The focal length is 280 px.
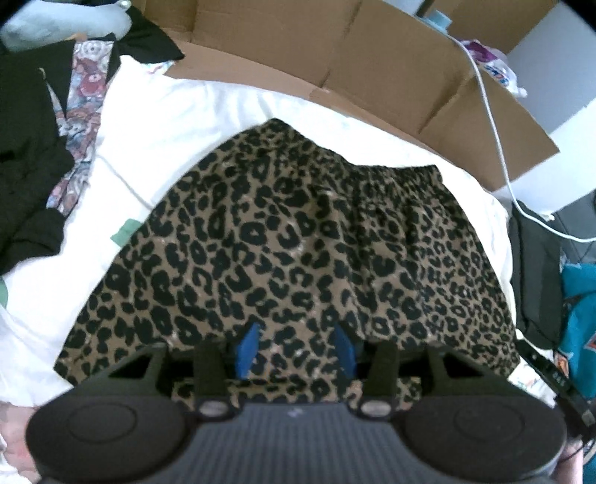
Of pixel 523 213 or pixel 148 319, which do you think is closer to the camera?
pixel 148 319

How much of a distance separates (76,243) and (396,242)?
1.224 ft

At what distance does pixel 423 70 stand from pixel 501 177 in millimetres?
278

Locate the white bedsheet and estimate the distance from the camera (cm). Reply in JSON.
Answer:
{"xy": [178, 123], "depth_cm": 30.9}

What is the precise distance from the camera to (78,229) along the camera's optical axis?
0.763ft

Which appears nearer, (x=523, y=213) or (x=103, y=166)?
(x=103, y=166)

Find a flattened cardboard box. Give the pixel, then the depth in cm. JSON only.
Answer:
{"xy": [372, 67], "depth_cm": 37.4}

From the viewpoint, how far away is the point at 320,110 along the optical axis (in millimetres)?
387

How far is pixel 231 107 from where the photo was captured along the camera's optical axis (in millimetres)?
337

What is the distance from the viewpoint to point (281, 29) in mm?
350

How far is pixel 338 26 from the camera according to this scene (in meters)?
0.324

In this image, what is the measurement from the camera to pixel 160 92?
30.9 cm

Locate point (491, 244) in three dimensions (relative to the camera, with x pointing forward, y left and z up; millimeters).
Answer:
(406, -356, 18)

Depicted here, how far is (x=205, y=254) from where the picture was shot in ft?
0.870

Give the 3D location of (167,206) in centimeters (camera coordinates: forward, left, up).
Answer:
(25.7, 13.4, 4.9)

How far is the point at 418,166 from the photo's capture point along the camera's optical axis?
0.375m

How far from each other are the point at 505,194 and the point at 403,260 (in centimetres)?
40.2

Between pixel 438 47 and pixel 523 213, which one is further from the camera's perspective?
pixel 523 213

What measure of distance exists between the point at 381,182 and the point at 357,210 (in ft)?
0.192

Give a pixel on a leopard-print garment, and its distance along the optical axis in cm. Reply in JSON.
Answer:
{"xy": [298, 238], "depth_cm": 29.8}
